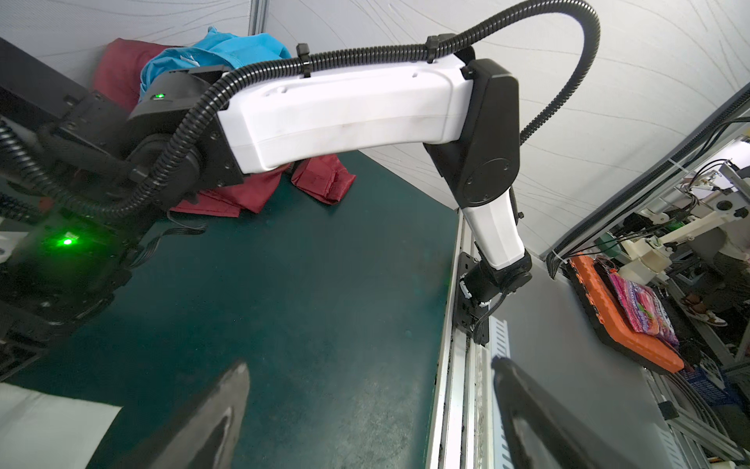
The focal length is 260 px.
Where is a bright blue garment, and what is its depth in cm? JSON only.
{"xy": [233, 46], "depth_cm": 46.6}
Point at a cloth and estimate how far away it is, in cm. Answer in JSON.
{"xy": [126, 57], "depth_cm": 42.6}
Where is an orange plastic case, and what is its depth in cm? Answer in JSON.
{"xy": [634, 344], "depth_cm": 59.2}
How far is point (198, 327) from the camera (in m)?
0.302
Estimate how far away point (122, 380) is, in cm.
24.7
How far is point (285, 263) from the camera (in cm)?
40.6
